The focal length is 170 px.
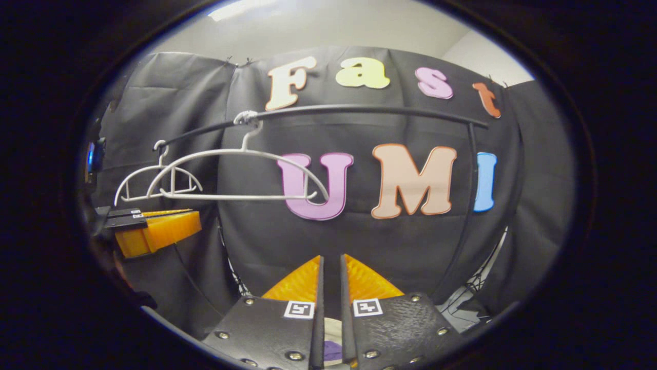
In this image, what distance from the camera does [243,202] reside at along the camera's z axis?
2.273 feet

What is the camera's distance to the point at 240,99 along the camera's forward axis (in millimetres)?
644

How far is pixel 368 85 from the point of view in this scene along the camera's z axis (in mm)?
545

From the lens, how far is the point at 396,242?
1.954ft

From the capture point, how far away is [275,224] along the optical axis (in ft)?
2.206

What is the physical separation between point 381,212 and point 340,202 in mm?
166

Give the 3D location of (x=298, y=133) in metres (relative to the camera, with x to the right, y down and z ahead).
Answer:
(-0.126, -0.258, 0.628)

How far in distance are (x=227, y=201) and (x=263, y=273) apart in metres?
0.434

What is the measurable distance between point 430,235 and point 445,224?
0.290ft

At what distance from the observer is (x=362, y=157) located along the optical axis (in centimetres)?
58.7

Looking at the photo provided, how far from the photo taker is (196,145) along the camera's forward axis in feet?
1.715

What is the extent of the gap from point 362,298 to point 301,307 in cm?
3.6

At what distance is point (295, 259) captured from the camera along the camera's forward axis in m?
0.657

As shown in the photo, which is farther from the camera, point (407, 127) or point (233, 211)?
point (233, 211)

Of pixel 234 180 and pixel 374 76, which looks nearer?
pixel 374 76

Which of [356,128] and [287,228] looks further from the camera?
[287,228]

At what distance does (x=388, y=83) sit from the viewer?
1.726 feet

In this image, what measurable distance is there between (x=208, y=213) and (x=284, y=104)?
68.3cm

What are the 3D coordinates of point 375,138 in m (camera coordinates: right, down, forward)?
(0.170, -0.211, 0.561)

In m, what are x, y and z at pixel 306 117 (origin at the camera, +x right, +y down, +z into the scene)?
(-0.095, -0.334, 0.612)

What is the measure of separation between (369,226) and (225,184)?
69.8cm
